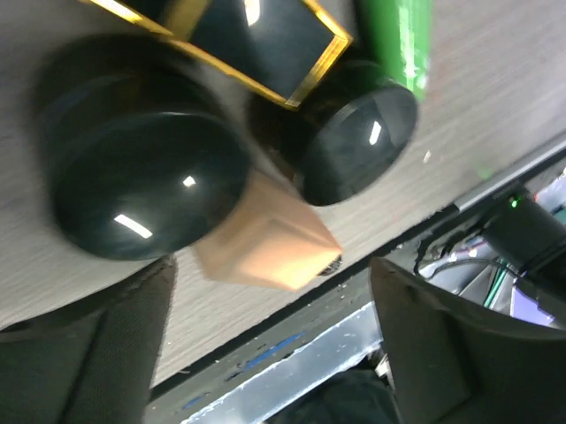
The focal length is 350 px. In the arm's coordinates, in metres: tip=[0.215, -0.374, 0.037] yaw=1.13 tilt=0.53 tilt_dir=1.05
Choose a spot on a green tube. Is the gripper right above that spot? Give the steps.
Green tube: pixel (393, 26)
Where the gripper would land: (276, 256)
Offset right in the picture ≈ 0.040 m
Offset up in the picture ≈ 0.085 m
Picture right, in the arm's axes = (cos(yaw), sin(yaw)) = (cos(1.13), sin(1.13)) = (0.427, 0.904)
Picture up, in the arm's axes = (-sin(yaw), cos(yaw)) = (-0.904, 0.427)
Move = offset right × picture right + offset up × picture up = 0.040 × (0.427, 0.904) + 0.085 × (-0.904, 0.427) = (-0.060, 0.072) m
Target = tip + move = (0.215, -0.374) + (-0.060, 0.072) = (0.155, -0.302) m
Distance to move = √((-0.060)² + 0.072²) = 0.094 m
Lined up (within 0.02 m)? 0.094 ≥ 0.02, so no
